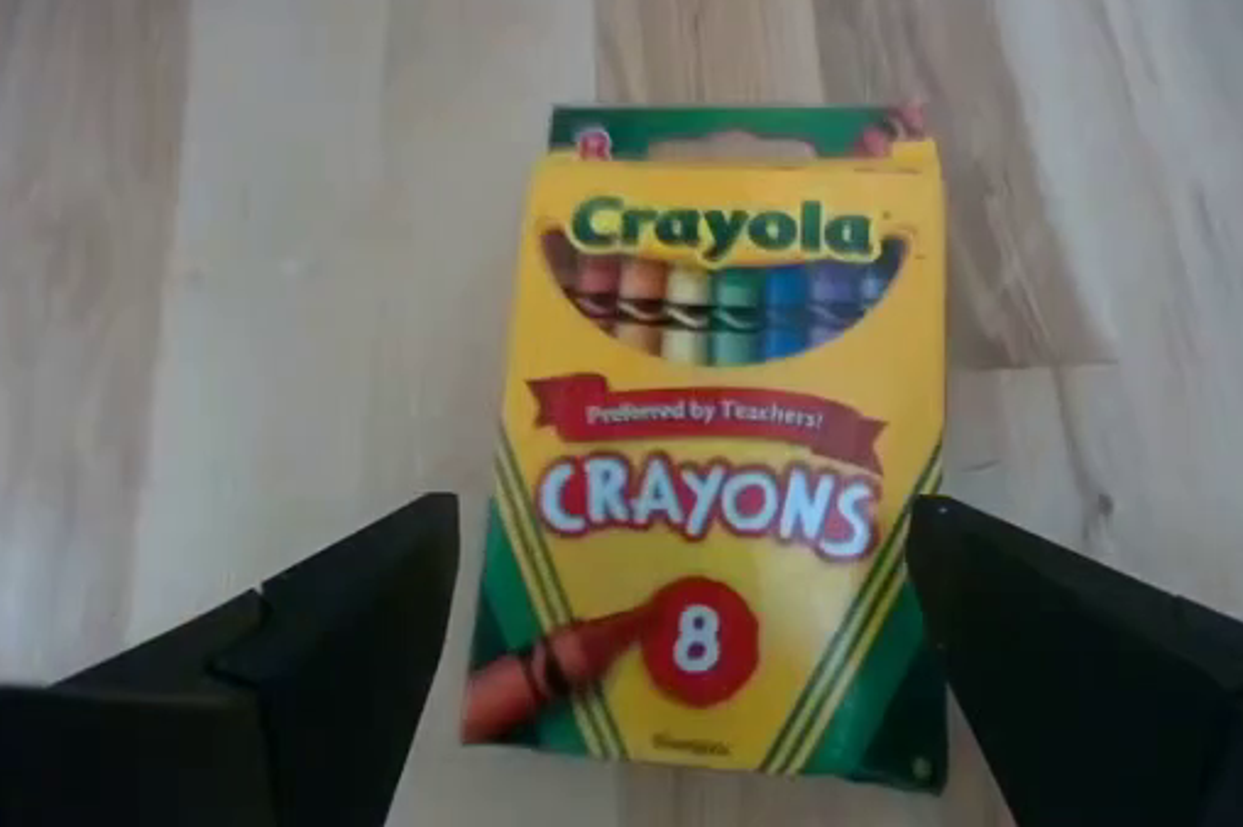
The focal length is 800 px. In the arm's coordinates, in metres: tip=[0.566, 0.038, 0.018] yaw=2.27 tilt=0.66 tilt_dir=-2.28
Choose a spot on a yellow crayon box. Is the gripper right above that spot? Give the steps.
Yellow crayon box: at (720, 436)
Where the gripper would land: (690, 534)
Error right in the picture ≈ 0.006 m
Error up in the picture ≈ 0.015 m
Picture right, in the arm's axes = (cos(yaw), sin(yaw)) = (cos(2.27), sin(2.27)) = (-0.644, 0.765)
Picture up, in the arm's axes = (-sin(yaw), cos(yaw)) = (-0.765, -0.644)
Move = error right · picture right + error up · picture up = 0.006 · (-0.644, 0.765) + 0.015 · (-0.765, -0.644) = (-0.015, -0.005) m
Goal = tip + move = (0.566, 0.038) + (-0.015, -0.005) = (0.551, 0.033) m
Length of the move = √((-0.015)² + (-0.005)²) = 0.016 m
Lined up (within 0.02 m)? 0.016 < 0.02, so yes
